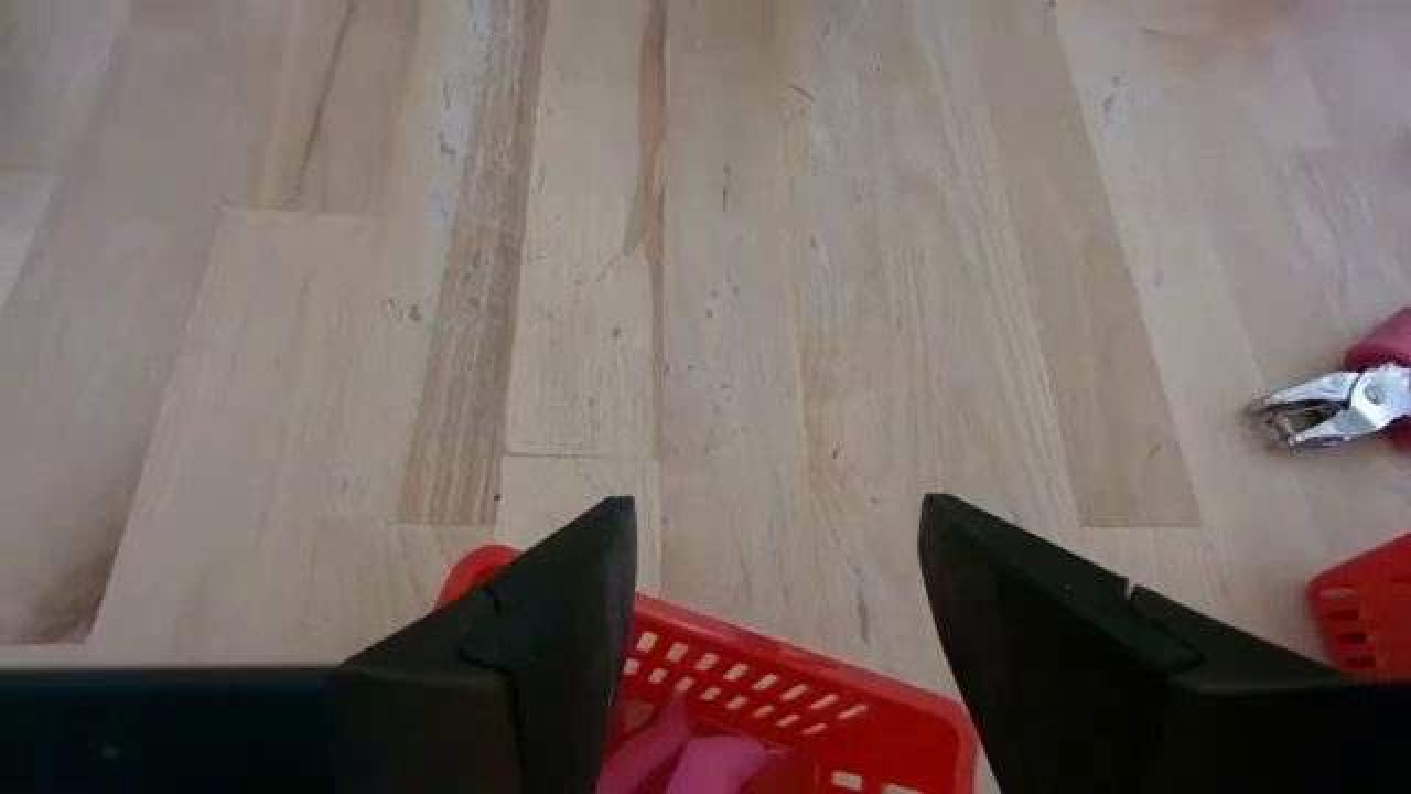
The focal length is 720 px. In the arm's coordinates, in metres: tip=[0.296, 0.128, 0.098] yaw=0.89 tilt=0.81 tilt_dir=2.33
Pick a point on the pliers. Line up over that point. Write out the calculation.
Pliers: at (1350, 404)
Where the gripper would land: (698, 618)
Gap right in the picture: about 0.235 m
Gap up in the picture: about 0.078 m
Picture right, in the arm's axes = (cos(yaw), sin(yaw)) = (cos(0.89), sin(0.89)) = (0.629, 0.777)
Picture up, in the arm's axes = (-sin(yaw), cos(yaw)) = (-0.777, 0.629)
Move = gap right * picture right + gap up * picture up = 0.235 * (0.629, 0.777) + 0.078 * (-0.777, 0.629) = (0.087, 0.232) m
Goal = tip + move = (0.296, 0.128) + (0.087, 0.232) = (0.383, 0.360) m
Length of the move = sqrt(0.087^2 + 0.232^2) = 0.248 m
Already lined up (within 0.02 m)? 0.248 >= 0.02, so no
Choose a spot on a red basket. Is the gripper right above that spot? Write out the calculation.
Red basket: at (865, 735)
Where the gripper would land: (698, 618)
Gap right in the picture: about 0.034 m
Gap up in the picture: about -0.029 m
Picture right, in the arm's axes = (cos(yaw), sin(yaw)) = (cos(0.89), sin(0.89)) = (0.629, 0.777)
Picture up, in the arm's axes = (-sin(yaw), cos(yaw)) = (-0.777, 0.629)
Move = gap right * picture right + gap up * picture up = 0.034 * (0.629, 0.777) + (-0.029) * (-0.777, 0.629) = (0.044, 0.008) m
Goal = tip + move = (0.296, 0.128) + (0.044, 0.008) = (0.340, 0.136) m
Length of the move = sqrt(0.044^2 + 0.008^2) = 0.045 m
Lined up (within 0.02 m)? 0.045 >= 0.02, so no
